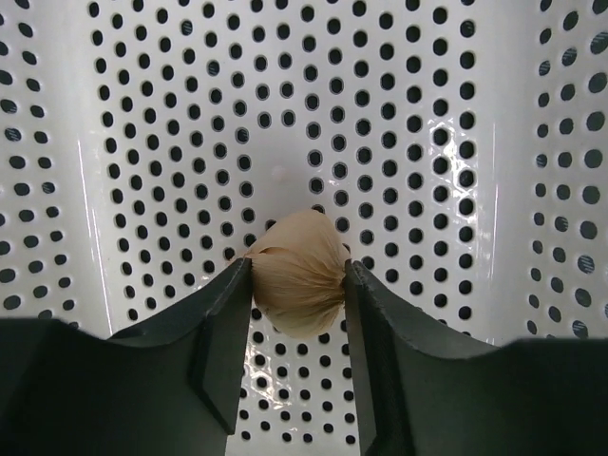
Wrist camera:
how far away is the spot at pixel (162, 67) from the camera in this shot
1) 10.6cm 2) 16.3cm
2)
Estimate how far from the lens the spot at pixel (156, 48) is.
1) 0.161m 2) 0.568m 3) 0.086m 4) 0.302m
1)
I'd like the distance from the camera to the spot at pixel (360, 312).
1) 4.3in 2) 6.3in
1)
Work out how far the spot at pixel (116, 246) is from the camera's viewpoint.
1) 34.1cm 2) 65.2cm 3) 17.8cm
3)
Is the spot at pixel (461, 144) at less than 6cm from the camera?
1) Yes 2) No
2)
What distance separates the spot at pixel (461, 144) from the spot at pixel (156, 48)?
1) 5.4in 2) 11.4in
1)
